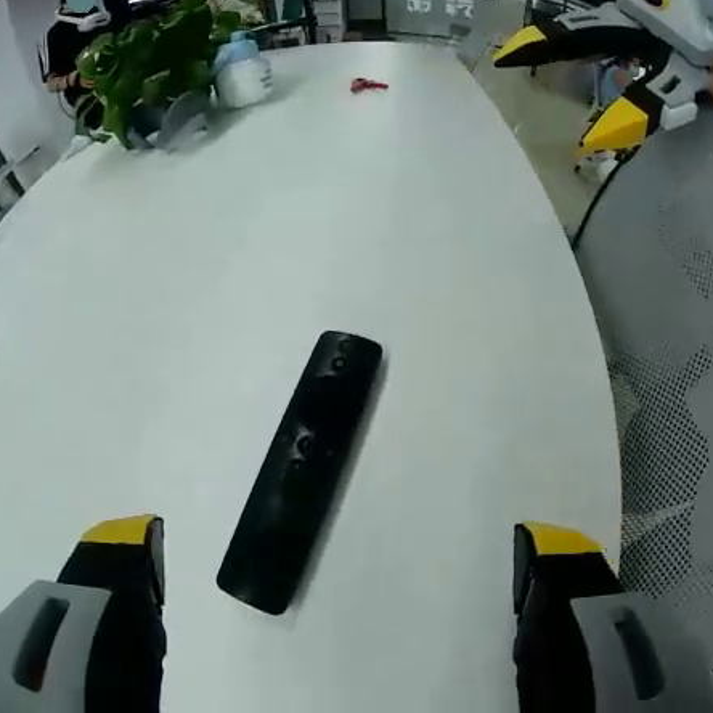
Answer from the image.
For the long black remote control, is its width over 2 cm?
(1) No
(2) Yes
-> (2) Yes
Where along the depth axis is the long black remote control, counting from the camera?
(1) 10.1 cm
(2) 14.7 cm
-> (2) 14.7 cm
